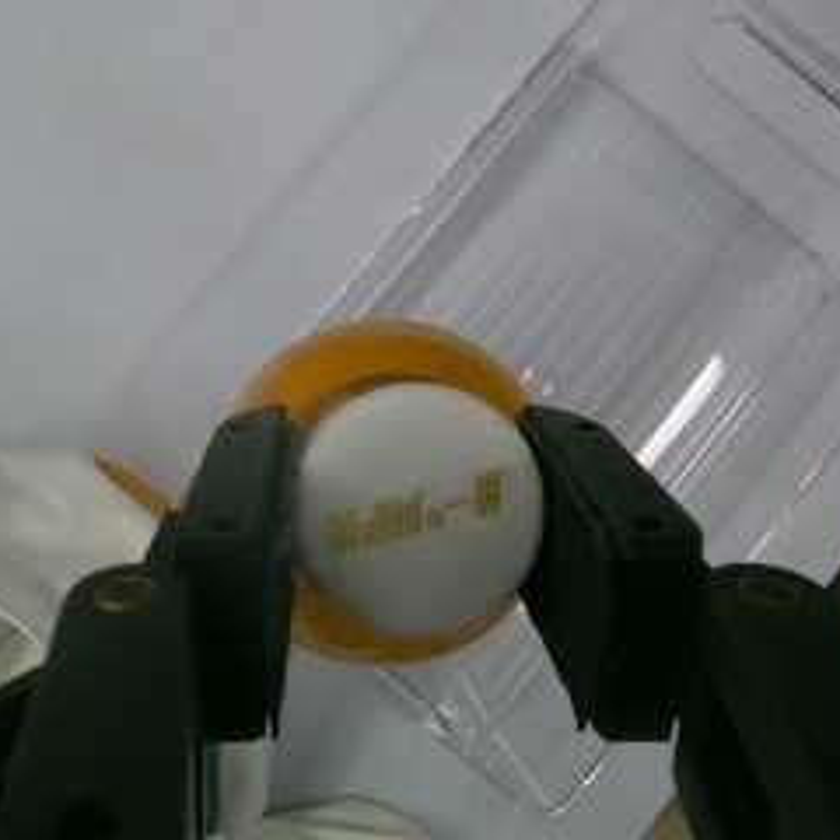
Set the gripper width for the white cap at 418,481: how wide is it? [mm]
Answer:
28 millimetres
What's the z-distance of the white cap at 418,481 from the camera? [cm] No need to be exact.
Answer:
9 centimetres
